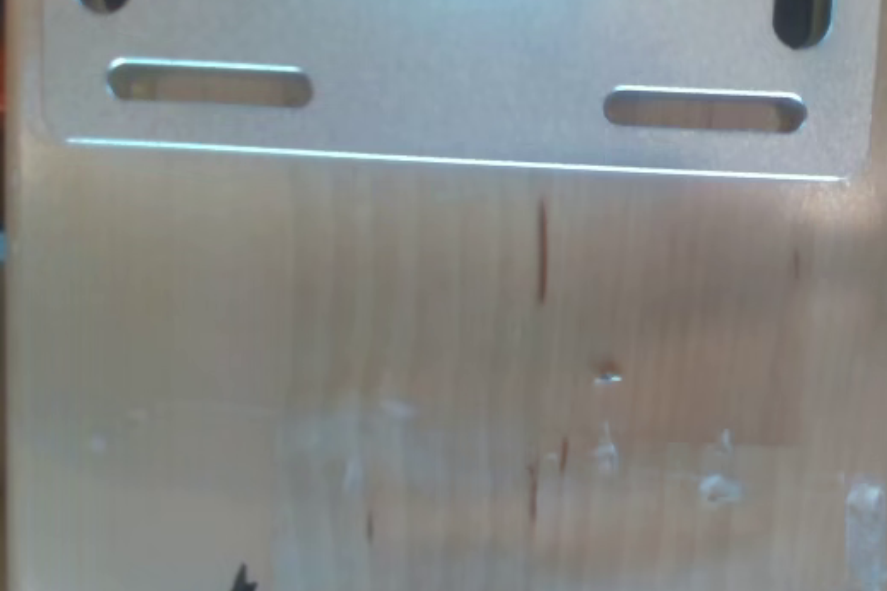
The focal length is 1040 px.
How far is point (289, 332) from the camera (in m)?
0.17
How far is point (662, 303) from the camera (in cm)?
16.8
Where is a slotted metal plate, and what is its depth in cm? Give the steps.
Position in the image: (460, 113)
Edges: (33, 66), (875, 66)
Span in pixels = 875 - 33 = 842 px
Real span: about 12.9 cm
Distance from the camera = focal length * real span / span in pixels = 1040 * 12.9 / 842 = 15.9 cm
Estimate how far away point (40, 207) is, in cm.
16.6
